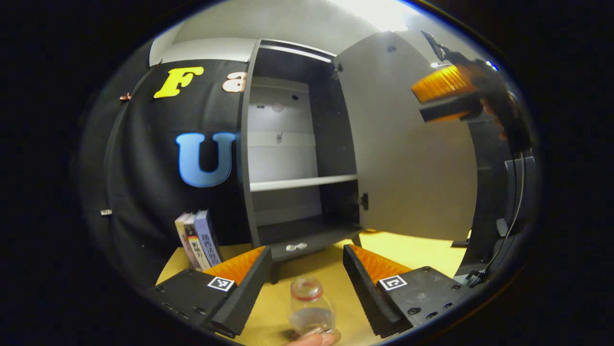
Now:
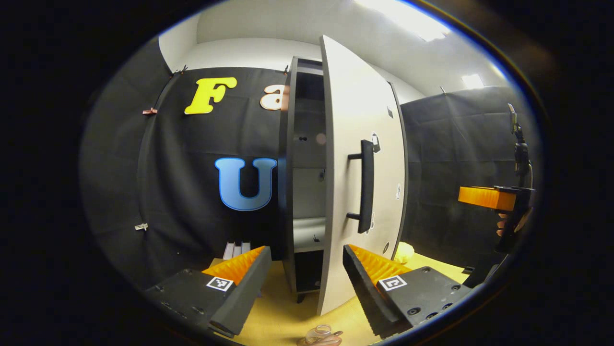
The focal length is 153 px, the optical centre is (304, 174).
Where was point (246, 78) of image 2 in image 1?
[212, 67]
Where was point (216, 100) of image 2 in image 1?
[183, 85]
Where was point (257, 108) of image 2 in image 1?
[219, 91]
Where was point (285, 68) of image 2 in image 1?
[247, 59]
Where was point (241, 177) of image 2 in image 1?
[201, 151]
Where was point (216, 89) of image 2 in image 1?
[184, 76]
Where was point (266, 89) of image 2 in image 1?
[229, 76]
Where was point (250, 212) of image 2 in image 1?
[210, 187]
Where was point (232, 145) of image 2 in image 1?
[194, 122]
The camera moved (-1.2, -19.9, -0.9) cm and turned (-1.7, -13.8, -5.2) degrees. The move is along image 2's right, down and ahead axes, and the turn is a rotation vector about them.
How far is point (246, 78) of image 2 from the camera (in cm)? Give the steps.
In image 1: (212, 67)
Lens distortion: too large to triangulate
Estimated depth ≈ 76.7 cm
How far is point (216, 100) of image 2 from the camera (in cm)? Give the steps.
In image 1: (183, 85)
Lens distortion: too large to triangulate
Estimated depth ≈ 68.7 cm
